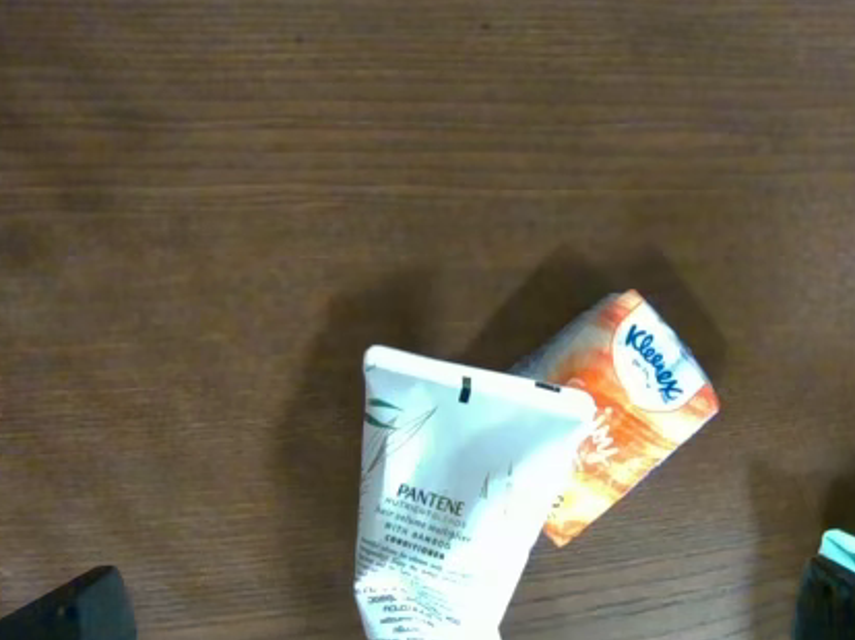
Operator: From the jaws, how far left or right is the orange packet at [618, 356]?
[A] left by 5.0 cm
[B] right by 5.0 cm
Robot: [B]
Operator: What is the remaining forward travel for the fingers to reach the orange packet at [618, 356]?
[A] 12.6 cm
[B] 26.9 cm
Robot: [A]
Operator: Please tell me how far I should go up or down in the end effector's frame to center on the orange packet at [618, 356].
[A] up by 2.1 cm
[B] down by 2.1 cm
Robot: [B]
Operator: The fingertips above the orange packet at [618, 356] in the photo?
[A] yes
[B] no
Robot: [B]
